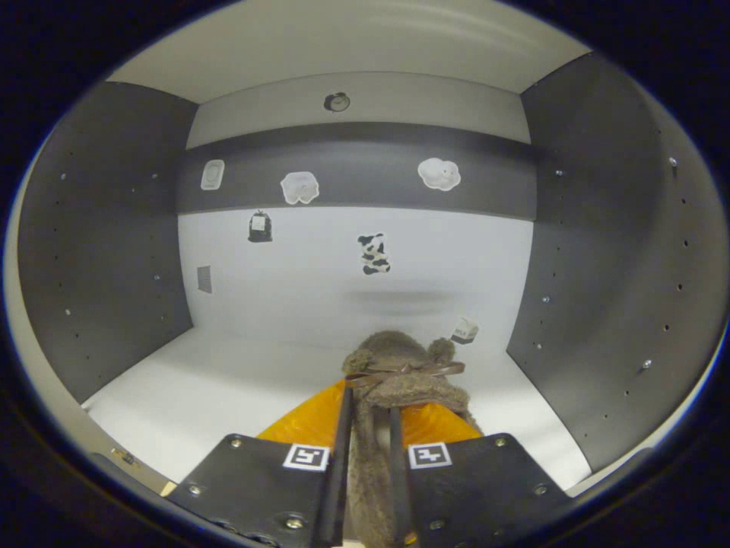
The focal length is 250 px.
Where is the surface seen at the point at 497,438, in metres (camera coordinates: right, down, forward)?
(0.048, 0.067, 0.059)

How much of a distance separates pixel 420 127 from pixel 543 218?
0.187 meters

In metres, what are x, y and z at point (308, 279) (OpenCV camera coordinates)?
(-0.067, 0.008, 0.285)

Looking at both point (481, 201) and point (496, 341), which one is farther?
point (496, 341)

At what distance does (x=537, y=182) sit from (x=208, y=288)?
470mm

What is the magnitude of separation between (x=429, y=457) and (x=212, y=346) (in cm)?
32.0

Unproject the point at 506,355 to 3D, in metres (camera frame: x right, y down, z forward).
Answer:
(0.198, 0.128, 0.282)

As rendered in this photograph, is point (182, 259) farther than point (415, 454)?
Yes

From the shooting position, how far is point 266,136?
0.799ft

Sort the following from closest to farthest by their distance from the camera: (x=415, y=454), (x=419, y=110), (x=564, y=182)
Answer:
(x=415, y=454) → (x=564, y=182) → (x=419, y=110)

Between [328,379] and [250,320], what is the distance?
0.482 feet

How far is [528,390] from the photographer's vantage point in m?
0.203

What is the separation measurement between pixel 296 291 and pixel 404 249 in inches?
5.53

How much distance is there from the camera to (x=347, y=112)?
0.759 feet

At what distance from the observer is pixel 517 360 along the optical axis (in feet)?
0.846

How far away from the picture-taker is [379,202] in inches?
10.11

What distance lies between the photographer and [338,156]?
24.7cm

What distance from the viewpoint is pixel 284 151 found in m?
0.248

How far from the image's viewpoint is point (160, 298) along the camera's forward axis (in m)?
0.251

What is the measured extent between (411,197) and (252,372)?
0.287 meters

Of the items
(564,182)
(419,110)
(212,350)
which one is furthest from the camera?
(212,350)

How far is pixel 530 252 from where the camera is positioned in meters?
0.256
